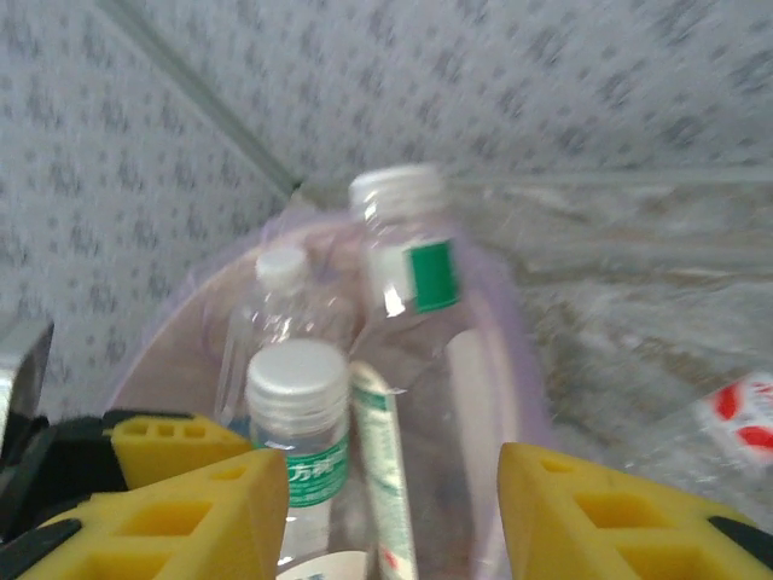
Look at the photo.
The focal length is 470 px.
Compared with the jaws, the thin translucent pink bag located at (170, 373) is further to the left in the image.
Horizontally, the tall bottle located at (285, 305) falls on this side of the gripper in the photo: left
